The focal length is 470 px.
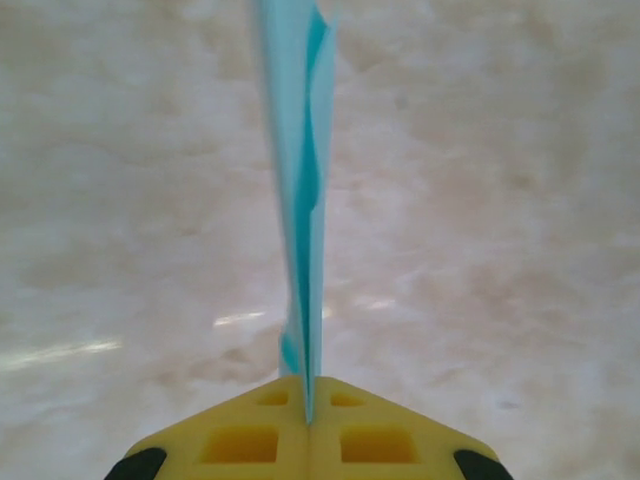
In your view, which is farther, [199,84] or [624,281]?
[624,281]

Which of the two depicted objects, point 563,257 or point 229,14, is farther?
point 563,257

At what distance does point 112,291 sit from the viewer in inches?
8.98

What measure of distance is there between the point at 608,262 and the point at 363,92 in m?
0.226

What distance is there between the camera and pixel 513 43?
13.80 inches

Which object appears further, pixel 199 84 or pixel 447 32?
pixel 447 32

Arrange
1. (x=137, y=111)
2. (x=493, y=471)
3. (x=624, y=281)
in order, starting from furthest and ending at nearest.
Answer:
(x=624, y=281) → (x=137, y=111) → (x=493, y=471)

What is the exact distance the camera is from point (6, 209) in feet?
0.709

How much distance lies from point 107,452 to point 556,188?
0.333m

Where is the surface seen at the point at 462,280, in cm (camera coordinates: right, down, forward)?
(9.2, 2.6, 30.3)

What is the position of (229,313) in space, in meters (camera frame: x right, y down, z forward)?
(-0.048, 0.039, 0.247)

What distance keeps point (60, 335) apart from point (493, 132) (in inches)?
11.70

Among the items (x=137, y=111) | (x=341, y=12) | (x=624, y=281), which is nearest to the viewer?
(x=137, y=111)

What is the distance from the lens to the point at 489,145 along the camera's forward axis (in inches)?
12.87

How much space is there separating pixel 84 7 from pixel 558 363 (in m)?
0.366

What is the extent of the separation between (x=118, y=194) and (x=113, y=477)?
201mm

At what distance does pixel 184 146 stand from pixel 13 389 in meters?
0.143

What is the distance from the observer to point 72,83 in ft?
0.770

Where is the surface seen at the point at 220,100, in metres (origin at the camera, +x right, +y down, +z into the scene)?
(-0.057, -0.080, 0.262)

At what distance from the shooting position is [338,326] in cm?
26.8

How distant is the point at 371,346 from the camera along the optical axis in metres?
0.273

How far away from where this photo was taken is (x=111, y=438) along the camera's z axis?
219 millimetres

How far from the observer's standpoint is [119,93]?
24.3 cm
